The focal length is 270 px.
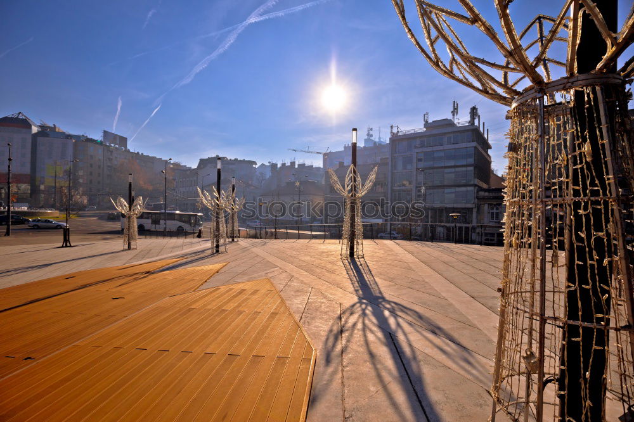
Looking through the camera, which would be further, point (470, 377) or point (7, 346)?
point (7, 346)

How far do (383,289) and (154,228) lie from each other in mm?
34627

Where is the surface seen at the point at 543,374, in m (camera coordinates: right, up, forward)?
(1.46, -1.06, 1.76)

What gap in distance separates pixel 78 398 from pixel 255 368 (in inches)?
67.6

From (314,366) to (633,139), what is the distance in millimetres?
3465

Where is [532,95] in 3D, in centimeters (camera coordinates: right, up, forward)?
(154, 83, 196)

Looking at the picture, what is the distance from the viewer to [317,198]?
59250mm

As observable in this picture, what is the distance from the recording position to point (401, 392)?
2.75 meters

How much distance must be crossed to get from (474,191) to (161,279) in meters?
40.5

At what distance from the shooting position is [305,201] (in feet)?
190

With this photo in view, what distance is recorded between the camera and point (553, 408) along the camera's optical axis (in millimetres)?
2557

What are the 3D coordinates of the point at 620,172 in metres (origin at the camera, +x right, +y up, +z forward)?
(2.34, 0.30, 2.11)

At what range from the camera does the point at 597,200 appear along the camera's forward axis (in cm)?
183

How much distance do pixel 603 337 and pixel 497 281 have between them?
6095 mm

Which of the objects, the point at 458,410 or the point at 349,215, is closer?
the point at 458,410

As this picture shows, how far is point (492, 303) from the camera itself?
541cm

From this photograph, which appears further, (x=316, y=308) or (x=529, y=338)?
(x=316, y=308)

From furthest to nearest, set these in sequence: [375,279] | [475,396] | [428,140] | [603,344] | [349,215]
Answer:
[428,140] > [349,215] > [375,279] > [475,396] > [603,344]

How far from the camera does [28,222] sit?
3312 cm

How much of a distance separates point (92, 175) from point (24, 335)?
9324cm

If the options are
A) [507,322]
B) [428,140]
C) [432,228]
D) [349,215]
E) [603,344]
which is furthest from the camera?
[428,140]

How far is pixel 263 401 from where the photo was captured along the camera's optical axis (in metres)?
2.66

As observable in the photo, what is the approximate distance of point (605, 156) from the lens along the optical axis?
70.6 inches
